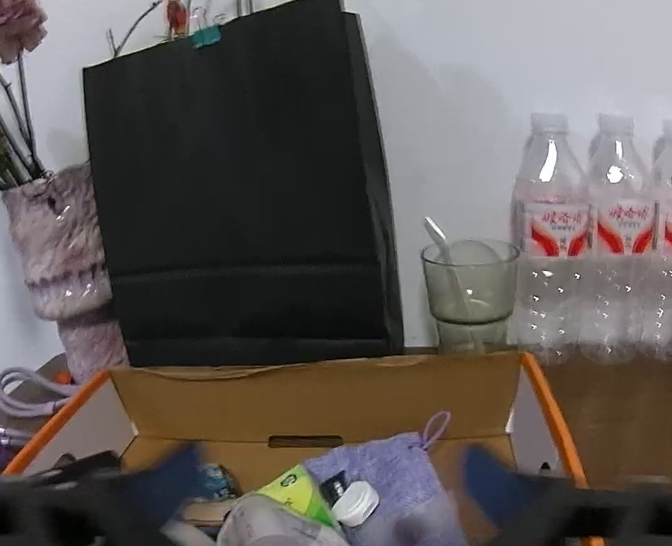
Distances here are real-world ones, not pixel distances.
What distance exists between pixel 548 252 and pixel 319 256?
194mm

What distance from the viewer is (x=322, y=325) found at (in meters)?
0.38

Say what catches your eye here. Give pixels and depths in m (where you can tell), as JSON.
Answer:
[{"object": "purple towel", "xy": [395, 488], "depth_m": 0.233}, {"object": "black paper bag", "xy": [237, 197], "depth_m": 0.364}, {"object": "clear plastic pack", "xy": [275, 538]}, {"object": "white cap", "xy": [357, 503], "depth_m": 0.236}, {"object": "green packet", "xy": [297, 491], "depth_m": 0.258}, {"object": "glass cup", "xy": [468, 285]}]

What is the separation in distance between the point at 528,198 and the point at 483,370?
15.9cm

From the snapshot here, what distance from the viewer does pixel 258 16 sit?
31.8cm

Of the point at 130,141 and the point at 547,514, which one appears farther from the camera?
the point at 130,141

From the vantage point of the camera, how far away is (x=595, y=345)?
0.41m

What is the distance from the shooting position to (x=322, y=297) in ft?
1.20

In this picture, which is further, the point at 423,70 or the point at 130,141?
the point at 423,70

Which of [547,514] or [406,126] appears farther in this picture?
[406,126]

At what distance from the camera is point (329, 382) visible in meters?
0.33

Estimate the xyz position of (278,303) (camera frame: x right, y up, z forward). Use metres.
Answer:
(-0.047, -0.024, 0.381)

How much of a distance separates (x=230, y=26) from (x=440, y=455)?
1.198ft

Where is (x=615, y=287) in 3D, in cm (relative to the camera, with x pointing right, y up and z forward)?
(25.3, -0.6, 37.3)

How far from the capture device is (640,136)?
36.6 centimetres

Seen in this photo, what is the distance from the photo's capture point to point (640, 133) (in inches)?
14.37

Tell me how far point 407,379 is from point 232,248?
175mm

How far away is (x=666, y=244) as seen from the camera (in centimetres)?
34.4
